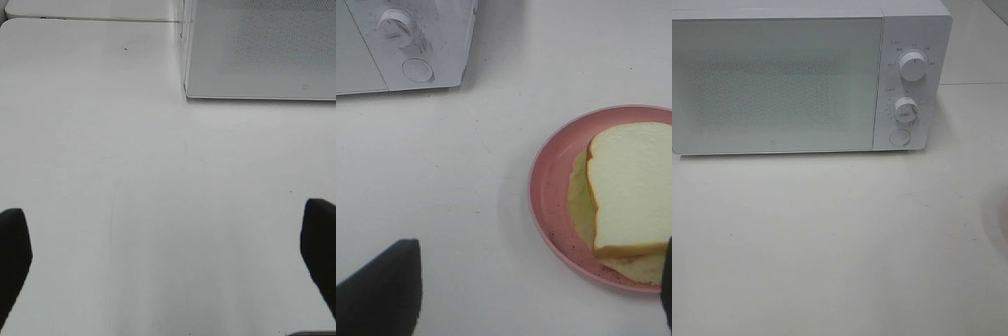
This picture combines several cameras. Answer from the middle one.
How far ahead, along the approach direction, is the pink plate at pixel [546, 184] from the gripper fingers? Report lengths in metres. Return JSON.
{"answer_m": 0.289}

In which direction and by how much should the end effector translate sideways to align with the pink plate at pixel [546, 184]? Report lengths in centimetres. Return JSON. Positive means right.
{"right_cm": 1.1}

